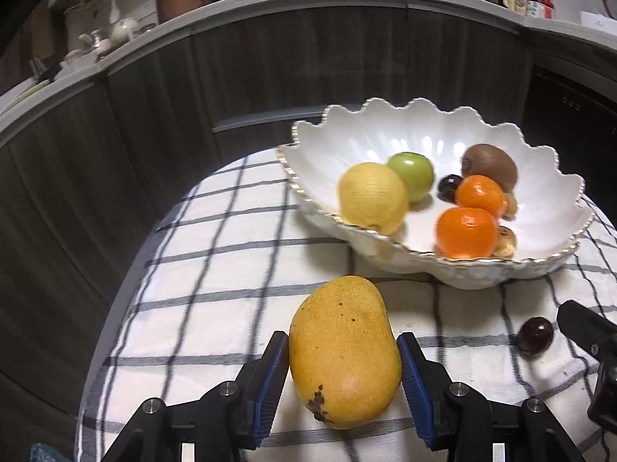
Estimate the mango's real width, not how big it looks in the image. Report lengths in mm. 45 mm.
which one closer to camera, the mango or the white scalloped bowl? The mango.
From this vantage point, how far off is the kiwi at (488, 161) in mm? 220 mm.
